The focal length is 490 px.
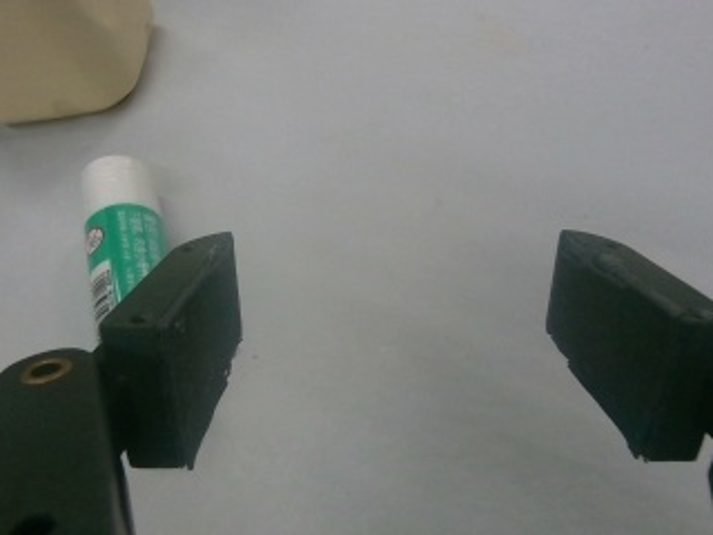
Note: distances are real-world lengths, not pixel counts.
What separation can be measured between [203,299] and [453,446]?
0.084 m

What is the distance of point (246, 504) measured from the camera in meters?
0.131

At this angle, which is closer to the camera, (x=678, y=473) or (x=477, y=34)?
(x=678, y=473)

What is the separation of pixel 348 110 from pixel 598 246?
0.453 ft

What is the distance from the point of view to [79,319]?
0.168 m

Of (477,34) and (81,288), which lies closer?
(81,288)

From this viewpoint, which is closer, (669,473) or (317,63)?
(669,473)

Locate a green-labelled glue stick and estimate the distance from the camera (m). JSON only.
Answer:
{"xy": [121, 257], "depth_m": 0.148}

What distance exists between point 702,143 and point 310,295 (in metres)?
0.151

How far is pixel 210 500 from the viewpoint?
13.3 cm

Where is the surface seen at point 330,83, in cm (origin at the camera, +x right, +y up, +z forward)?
(-1.1, 8.2, 21.5)

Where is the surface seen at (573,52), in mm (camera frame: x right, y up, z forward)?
(93, 92, 205)

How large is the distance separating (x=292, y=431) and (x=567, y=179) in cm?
12.7

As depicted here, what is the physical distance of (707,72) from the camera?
190mm

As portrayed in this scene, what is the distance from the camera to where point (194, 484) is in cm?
13.5

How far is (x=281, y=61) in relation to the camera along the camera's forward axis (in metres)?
0.228

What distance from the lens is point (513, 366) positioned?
0.141m

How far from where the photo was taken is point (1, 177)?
21.2cm
